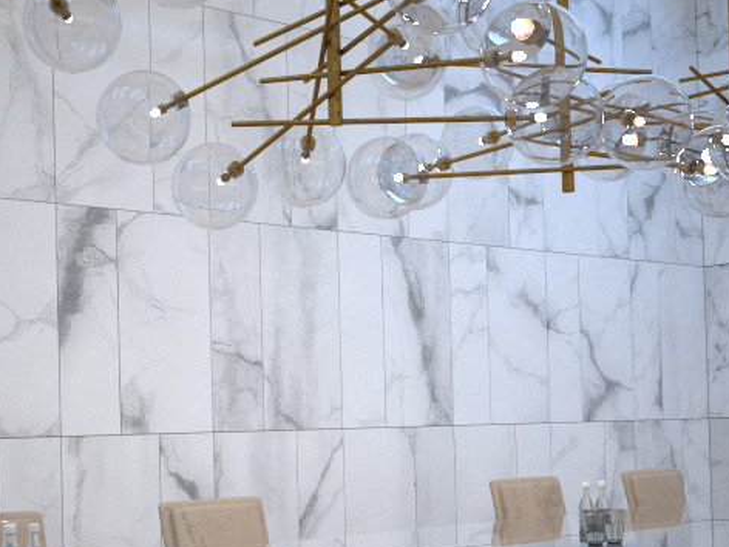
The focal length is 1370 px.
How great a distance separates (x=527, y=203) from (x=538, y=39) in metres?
6.43

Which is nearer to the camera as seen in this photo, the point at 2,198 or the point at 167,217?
the point at 2,198

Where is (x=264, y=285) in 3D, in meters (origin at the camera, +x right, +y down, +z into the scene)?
(-0.60, 0.07, 8.28)

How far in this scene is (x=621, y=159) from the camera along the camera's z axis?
4.14m

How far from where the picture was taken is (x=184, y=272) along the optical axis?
7897 mm

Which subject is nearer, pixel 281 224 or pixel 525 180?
pixel 281 224

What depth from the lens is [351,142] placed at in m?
8.88

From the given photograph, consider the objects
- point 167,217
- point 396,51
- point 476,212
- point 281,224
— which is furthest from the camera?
point 476,212

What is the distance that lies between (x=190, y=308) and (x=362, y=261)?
139 cm

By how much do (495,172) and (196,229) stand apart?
11.6ft

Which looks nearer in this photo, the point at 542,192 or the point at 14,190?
the point at 14,190

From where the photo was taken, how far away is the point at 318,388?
27.8ft

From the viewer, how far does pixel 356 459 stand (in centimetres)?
863

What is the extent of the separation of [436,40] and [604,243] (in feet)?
20.3

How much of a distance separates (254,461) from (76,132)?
2.16 metres

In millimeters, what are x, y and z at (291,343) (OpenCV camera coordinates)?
(-449, 432, 8368)

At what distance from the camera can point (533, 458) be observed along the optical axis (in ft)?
32.0

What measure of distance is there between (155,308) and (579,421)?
3.79 metres

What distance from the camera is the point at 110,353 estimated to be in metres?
7.51

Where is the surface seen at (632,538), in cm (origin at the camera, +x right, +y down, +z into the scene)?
(96, 95, 486)

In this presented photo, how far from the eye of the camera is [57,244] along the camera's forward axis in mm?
7360

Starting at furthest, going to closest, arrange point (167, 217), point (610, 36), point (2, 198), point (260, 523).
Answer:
point (610, 36) > point (167, 217) > point (2, 198) > point (260, 523)

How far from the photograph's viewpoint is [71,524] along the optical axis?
7.23 m
